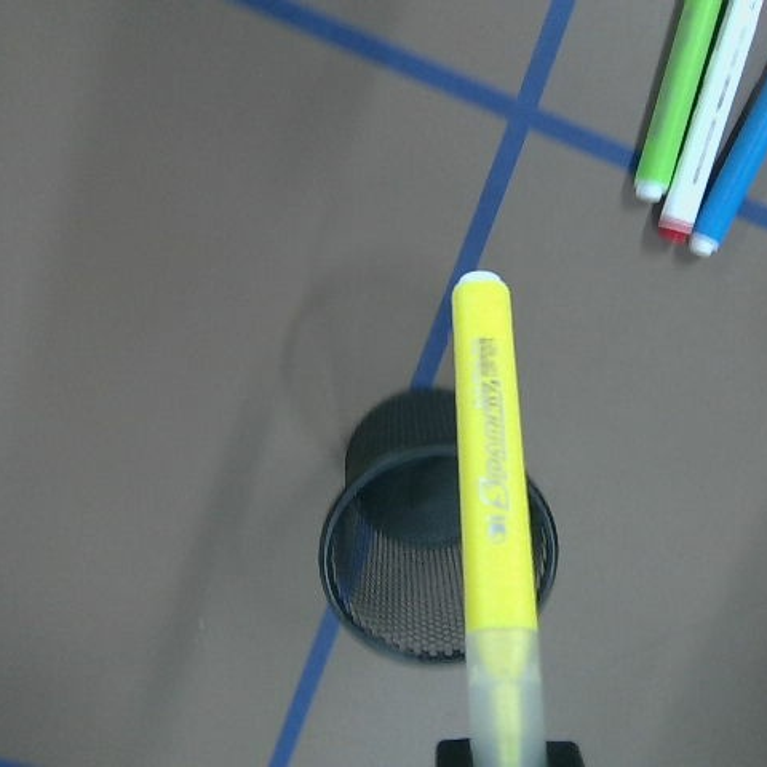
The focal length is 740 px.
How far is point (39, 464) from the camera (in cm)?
35.8
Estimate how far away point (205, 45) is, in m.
0.320
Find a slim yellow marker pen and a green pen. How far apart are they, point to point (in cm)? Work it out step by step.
Slim yellow marker pen: pixel (502, 623), depth ~ 15.0 cm
Green pen: pixel (697, 24), depth ~ 32.3 cm
Gap in the image plane ~ 22.8 cm
Depth gap = 32.3 - 15.0 = 17.3 cm
Straight-line distance = sqrt(gap in the image plane**2 + depth gap**2) = sqrt(22.8**2 + 17.3**2) = 28.6 cm
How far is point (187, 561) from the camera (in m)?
0.375
